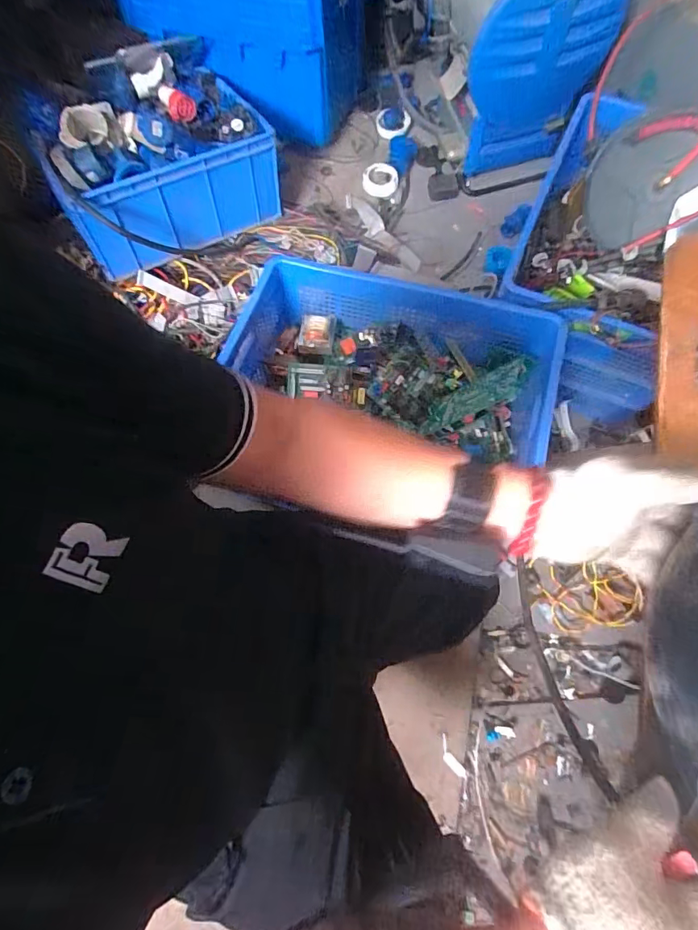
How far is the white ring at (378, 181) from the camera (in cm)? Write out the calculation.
Endpoints: (380, 162), (380, 200)
True size: about 11.3 cm
Size in pixels = 200 - 162 = 38 px
Focal length: about 460 px
Depth = focal length * true size / size in pixels = 460 * 11.3 / 38 = 136.8 cm
